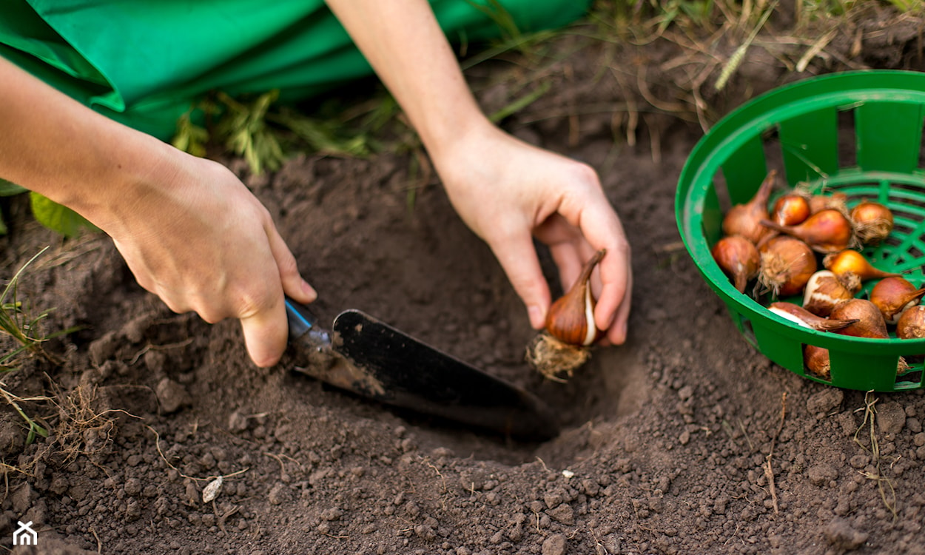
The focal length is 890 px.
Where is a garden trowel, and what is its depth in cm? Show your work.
Location: (414, 374)
Opposite edges: (289, 328), (558, 429)
Size in the image = √((558 - 289)² + (429 - 328)²) = 287 px
Physical size ≈ 19.0 cm
Distance from the camera = focal length · physical size / size in the image = 890 · 19.0 / 287 = 58.9 cm
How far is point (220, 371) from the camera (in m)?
0.59
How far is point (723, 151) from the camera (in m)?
0.60
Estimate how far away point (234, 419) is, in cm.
56.9
